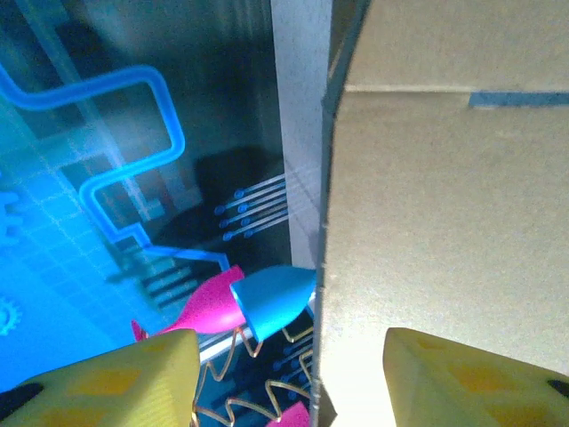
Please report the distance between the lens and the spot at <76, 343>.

Roughly 63.6 centimeters.

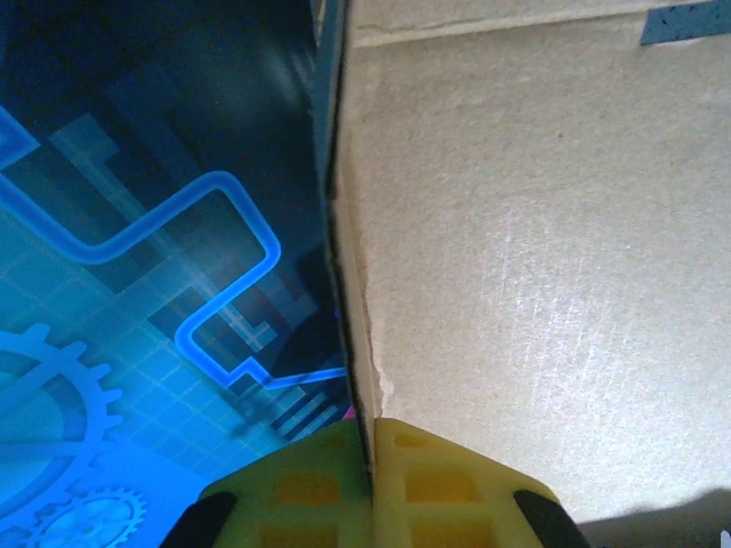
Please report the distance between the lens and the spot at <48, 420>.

Roughly 42.3 centimeters.

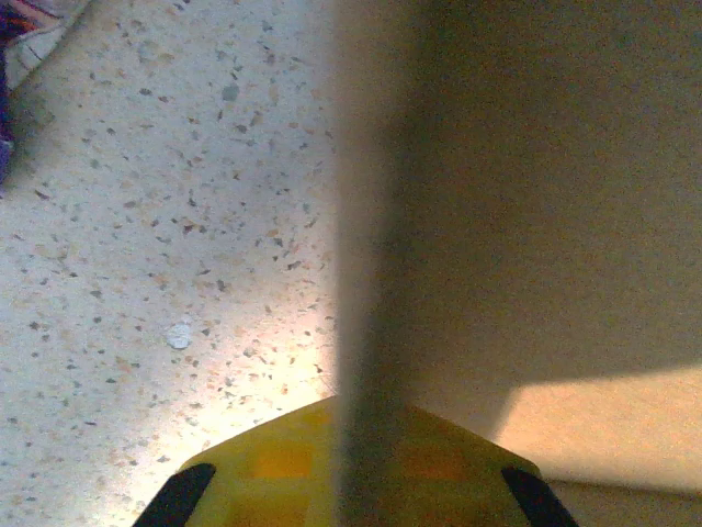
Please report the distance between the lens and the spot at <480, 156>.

Roughly 12.6 centimeters.

